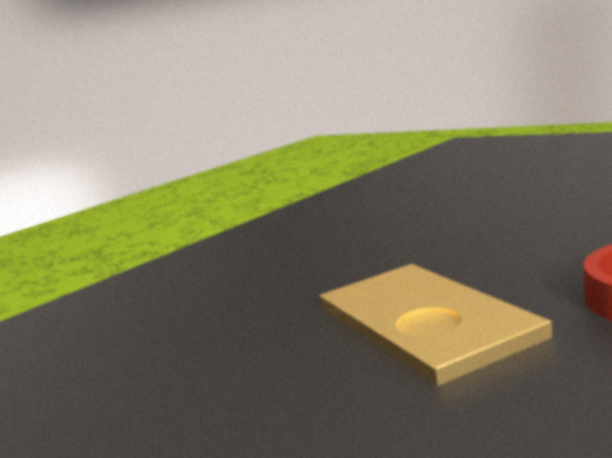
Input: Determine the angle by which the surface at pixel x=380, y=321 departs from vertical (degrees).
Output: Approx. 89°
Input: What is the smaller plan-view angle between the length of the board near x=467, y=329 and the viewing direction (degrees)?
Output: Approx. 22°
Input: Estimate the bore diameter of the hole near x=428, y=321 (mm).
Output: Approx. 41 mm
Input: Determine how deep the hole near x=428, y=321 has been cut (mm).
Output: Approx. 3 mm
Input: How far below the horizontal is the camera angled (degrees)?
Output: Approx. 15°
